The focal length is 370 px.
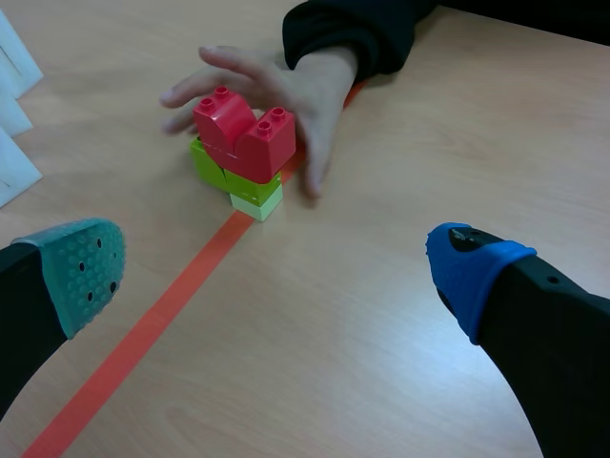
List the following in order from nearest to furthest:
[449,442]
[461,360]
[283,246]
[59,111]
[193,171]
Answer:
[449,442] → [461,360] → [283,246] → [193,171] → [59,111]

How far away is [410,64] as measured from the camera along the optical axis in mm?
462

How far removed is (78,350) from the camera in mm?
259

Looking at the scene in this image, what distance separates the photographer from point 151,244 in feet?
1.013

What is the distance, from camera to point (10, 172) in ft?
1.059

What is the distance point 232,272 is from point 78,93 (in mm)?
305

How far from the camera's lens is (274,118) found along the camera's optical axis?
25.4 cm

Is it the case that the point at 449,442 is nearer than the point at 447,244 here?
No

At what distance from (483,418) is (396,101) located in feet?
1.053

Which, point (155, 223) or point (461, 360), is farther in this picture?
point (155, 223)

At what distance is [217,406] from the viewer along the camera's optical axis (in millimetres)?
240

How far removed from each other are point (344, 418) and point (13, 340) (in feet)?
0.673

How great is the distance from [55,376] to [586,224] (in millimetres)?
434

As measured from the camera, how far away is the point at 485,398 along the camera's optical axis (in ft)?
0.796

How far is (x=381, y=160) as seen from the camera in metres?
0.365

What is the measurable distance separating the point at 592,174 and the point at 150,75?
491mm

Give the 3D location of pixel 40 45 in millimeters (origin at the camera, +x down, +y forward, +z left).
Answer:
(-237, 479, 352)

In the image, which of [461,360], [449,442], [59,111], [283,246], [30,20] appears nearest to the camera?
[449,442]

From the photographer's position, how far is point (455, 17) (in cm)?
53.1

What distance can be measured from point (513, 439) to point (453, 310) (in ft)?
0.616

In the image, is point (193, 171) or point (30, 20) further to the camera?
point (30, 20)

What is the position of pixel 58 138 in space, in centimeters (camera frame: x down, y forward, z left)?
(-9.1, 38.0, 26.1)

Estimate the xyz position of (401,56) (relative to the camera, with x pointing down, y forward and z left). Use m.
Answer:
(-0.187, 0.406, -0.100)
